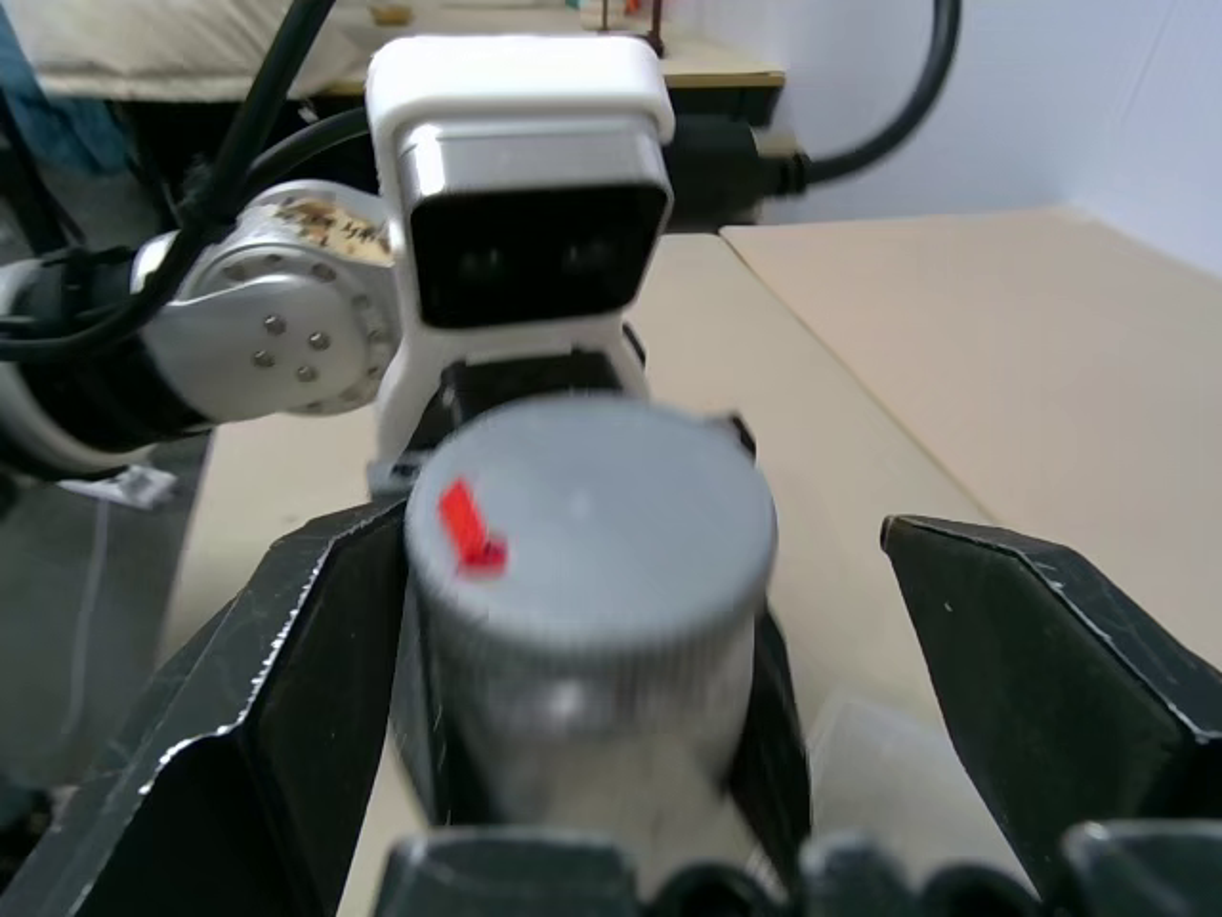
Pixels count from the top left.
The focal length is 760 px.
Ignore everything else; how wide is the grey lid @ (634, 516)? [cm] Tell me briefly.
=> The real-world width of the grey lid @ (634, 516) is close to 4.4 cm.
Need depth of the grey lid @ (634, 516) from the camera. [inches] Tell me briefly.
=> The grey lid @ (634, 516) has a depth from the camera of 3.5 in.
